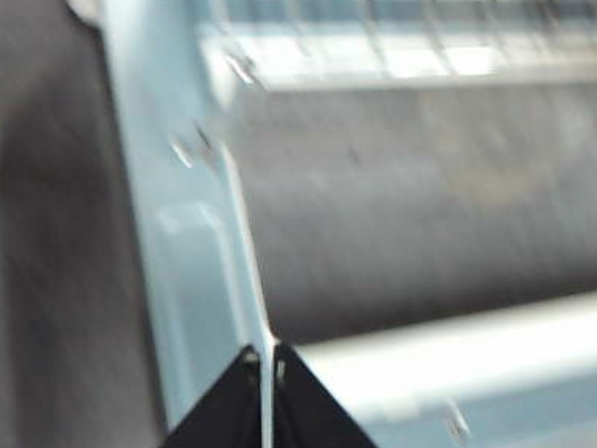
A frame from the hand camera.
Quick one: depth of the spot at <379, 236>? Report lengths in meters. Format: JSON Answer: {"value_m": 0.282}
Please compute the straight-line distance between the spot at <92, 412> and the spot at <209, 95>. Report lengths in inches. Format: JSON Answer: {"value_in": 4.2}
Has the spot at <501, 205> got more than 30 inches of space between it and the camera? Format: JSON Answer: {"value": false}
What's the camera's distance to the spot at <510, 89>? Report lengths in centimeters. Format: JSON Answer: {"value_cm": 33.2}
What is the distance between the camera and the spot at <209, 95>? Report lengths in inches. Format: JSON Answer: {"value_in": 9.0}
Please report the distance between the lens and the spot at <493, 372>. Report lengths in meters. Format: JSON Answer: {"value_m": 0.231}
